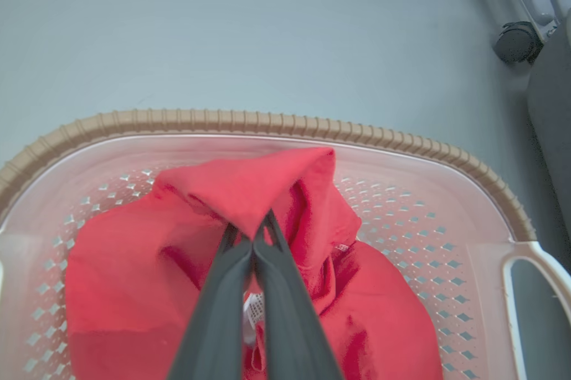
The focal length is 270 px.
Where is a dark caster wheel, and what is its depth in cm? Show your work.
Location: (518, 46)
Endpoints: (517, 62), (519, 22)
Size in the image = √((519 − 517)² + (62 − 22)²) = 40 px
Real size ≈ 5.6 cm
Depth = focal length × real size / size in the image = 270 × 5.6 / 40 = 37.8 cm
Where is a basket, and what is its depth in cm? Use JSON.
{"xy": [436, 206], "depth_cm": 17.2}
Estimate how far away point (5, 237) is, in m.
0.116
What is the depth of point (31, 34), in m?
0.296
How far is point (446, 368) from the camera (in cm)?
18.3
